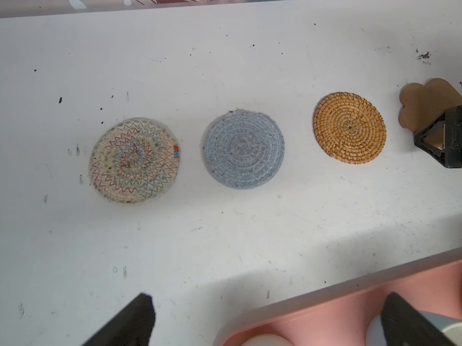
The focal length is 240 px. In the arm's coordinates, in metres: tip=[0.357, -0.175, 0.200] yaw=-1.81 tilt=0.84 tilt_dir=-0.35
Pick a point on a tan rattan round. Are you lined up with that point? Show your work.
Tan rattan round: pixel (349, 128)
Where the gripper would land, going straight down: (245, 279)
Offset right in the image ≈ 0.144 m
Offset up in the image ≈ 0.185 m
Image right, in the arm's axes = (cos(yaw), sin(yaw)) = (cos(-1.81), sin(-1.81)) = (-0.237, -0.972)
Image up, in the arm's axes = (-sin(yaw), cos(yaw)) = (0.972, -0.237)
Move = offset right × image right + offset up × image up = 0.144 × (-0.237, -0.972) + 0.185 × (0.972, -0.237) = (0.146, -0.184) m
Goal = tip + move = (0.357, -0.175) + (0.146, -0.184) = (0.503, -0.359) m
Length of the move = √(0.146² + (-0.184)²) = 0.235 m
Lined up (within 0.02 m)? 0.235 ≥ 0.02, so no
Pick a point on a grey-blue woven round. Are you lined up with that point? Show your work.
Grey-blue woven round: pixel (243, 149)
Where the gripper would land, going straight down: (245, 279)
Offset right in the image ≈ -0.007 m
Offset up in the image ≈ 0.148 m
Image right, in the arm's axes = (cos(yaw), sin(yaw)) = (cos(-1.81), sin(-1.81)) = (-0.237, -0.972)
Image up, in the arm's axes = (-sin(yaw), cos(yaw)) = (0.972, -0.237)
Move = offset right × image right + offset up × image up = -0.007 × (-0.237, -0.972) + 0.148 × (0.972, -0.237) = (0.146, -0.028) m
Goal = tip + move = (0.357, -0.175) + (0.146, -0.028) = (0.503, -0.203) m
Length of the move = √(0.146² + (-0.028)²) = 0.149 m
Lined up (within 0.02 m)? 0.149 ≥ 0.02, so no
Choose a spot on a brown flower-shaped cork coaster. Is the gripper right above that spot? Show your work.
Brown flower-shaped cork coaster: pixel (420, 108)
Where the gripper would land, going straight down: (245, 279)
Offset right in the image ≈ 0.261 m
Offset up in the image ≈ 0.223 m
Image right, in the arm's axes = (cos(yaw), sin(yaw)) = (cos(-1.81), sin(-1.81)) = (-0.237, -0.972)
Image up, in the arm's axes = (-sin(yaw), cos(yaw)) = (0.972, -0.237)
Move = offset right × image right + offset up × image up = 0.261 × (-0.237, -0.972) + 0.223 × (0.972, -0.237) = (0.155, -0.307) m
Goal = tip + move = (0.357, -0.175) + (0.155, -0.307) = (0.512, -0.482) m
Length of the move = √(0.155² + (-0.307)²) = 0.344 m
Lined up (within 0.02 m)? 0.344 ≥ 0.02, so no
